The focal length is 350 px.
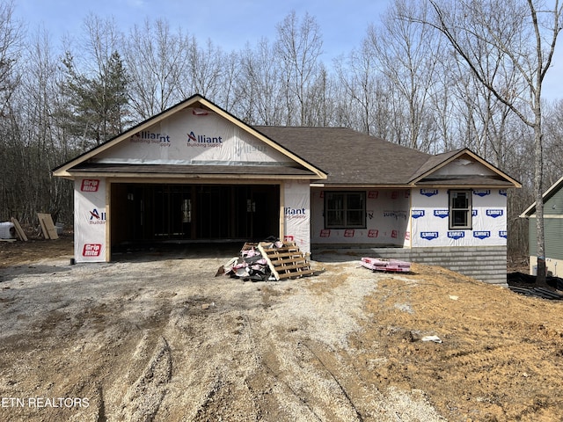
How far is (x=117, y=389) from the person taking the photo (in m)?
3.44

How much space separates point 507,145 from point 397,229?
21.8 metres

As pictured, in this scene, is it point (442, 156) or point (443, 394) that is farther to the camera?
point (442, 156)

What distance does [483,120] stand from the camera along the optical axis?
86.4 feet

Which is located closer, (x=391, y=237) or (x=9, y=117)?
(x=391, y=237)

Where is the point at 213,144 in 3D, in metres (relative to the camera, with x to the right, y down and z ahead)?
(-2.15, -2.10, 10.92)

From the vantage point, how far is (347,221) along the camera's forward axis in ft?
47.4

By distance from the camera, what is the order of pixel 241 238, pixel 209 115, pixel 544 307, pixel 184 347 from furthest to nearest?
pixel 241 238, pixel 209 115, pixel 544 307, pixel 184 347

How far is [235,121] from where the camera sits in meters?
10.8

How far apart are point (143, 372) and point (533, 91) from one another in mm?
18746

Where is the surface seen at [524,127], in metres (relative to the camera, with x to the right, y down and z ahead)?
(20.66, -7.14, 29.39)

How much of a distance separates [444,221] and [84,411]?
1314 centimetres

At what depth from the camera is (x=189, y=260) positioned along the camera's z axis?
1112 centimetres

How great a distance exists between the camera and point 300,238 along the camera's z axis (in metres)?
11.1

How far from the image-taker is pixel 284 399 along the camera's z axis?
129 inches

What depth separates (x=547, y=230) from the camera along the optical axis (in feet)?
69.4

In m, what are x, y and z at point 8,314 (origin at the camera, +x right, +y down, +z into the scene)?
(-4.51, 1.71, 5.72)

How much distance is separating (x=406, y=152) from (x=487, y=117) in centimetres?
1389

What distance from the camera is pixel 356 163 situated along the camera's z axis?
14.7m

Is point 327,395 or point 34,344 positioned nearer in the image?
point 327,395

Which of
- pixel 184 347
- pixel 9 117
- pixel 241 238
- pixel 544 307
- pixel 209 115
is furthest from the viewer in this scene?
pixel 9 117

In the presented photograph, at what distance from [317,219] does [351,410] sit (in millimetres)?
11241

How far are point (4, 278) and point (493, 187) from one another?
1589cm
